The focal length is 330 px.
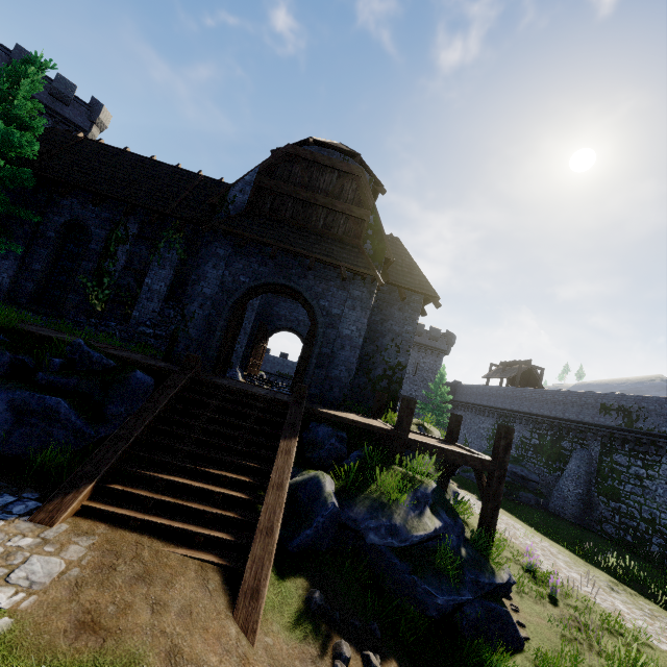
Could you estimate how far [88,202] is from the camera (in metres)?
14.5

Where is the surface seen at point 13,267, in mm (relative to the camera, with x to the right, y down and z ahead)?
(-13123, -2710, 13656)

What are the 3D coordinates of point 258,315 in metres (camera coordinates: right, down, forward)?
(-5.09, -1.24, 22.77)

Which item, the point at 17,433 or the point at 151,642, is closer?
the point at 151,642

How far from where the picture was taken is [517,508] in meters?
24.8

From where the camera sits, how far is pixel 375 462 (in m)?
8.41

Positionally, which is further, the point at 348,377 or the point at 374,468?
the point at 348,377

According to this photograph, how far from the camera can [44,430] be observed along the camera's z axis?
6.17 metres

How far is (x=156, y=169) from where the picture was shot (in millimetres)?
16156

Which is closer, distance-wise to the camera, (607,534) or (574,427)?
(607,534)

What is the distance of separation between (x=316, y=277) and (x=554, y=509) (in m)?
28.1

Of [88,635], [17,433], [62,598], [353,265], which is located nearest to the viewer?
[88,635]

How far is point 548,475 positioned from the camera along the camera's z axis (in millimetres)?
30188

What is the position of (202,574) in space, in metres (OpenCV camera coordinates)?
(-1.81, 3.33, 4.61)

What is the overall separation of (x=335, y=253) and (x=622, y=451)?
27121 mm

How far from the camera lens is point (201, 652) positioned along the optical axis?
3633 millimetres

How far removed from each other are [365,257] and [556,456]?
1161 inches

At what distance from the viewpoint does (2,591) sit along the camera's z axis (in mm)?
3420

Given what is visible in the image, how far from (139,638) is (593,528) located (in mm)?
32347

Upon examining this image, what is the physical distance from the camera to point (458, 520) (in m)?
8.73

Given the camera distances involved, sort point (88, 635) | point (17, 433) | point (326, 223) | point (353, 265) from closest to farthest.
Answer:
point (88, 635) < point (17, 433) < point (353, 265) < point (326, 223)

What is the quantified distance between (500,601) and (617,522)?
22.8 m

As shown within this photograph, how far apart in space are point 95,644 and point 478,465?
8826 mm
